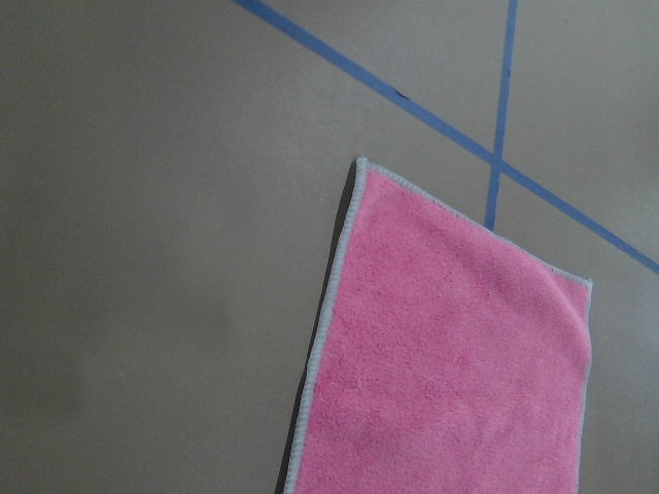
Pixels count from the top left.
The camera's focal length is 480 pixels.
The image puts point (259, 265) at a depth of 9.6 in.
The image puts point (639, 413) at a depth of 16.6 in.
The image puts point (269, 403) at a depth of 9.3 in.
The image puts point (657, 394) at a depth of 17.4 in.
The image puts point (276, 199) at a depth of 10.0 in.
The image puts point (644, 329) at a depth of 17.5 in.
The estimated depth of point (77, 327) from the camera is 7.7 in.
